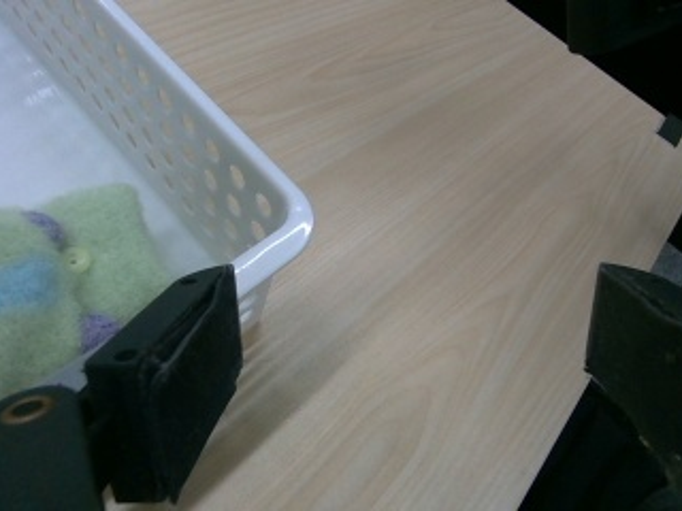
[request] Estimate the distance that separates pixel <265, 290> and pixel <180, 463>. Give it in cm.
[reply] 11.4 centimeters
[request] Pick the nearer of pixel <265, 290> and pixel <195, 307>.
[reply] Pixel <195, 307>
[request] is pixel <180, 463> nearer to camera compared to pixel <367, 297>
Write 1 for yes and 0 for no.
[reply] 1
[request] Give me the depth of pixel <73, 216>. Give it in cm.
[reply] 18.3 centimeters
